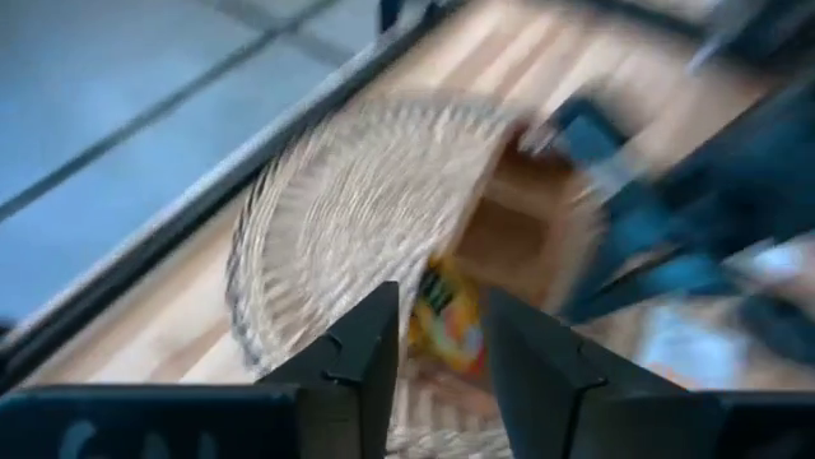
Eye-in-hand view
- jaw tips to the yellow-red tea sachet located at (445, 316) forward along the approach axis: 14.5 centimetres
- Gripper-view vertical move to the yellow-red tea sachet located at (445, 316): Down
